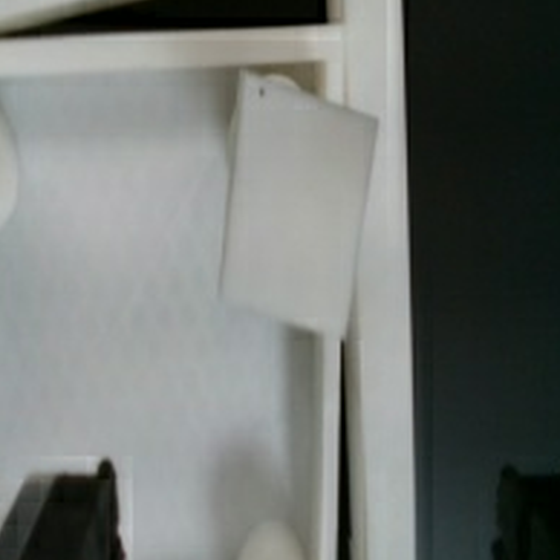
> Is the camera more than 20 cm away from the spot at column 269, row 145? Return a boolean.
False
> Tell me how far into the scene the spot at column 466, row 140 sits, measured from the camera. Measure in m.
Around 0.200 m.
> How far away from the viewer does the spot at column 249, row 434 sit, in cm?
Around 20.6 cm.
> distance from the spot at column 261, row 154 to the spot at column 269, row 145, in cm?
Around 0.2 cm.
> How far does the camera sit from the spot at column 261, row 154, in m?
Around 0.102 m.
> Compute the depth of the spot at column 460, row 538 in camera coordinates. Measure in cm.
Around 22.8 cm.
